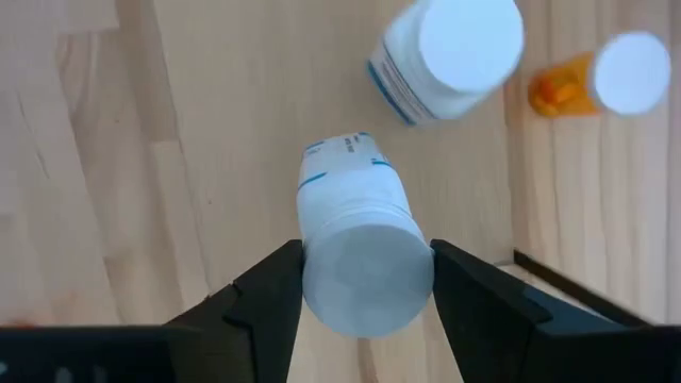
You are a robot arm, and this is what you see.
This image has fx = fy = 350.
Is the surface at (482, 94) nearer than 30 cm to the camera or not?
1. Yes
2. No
1.
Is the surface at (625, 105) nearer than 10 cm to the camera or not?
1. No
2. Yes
1.
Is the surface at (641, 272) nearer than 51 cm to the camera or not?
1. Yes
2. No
1.
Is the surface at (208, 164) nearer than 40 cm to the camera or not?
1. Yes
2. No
1.
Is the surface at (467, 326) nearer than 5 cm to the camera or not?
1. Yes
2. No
2.
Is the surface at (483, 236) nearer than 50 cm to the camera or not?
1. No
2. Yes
2.
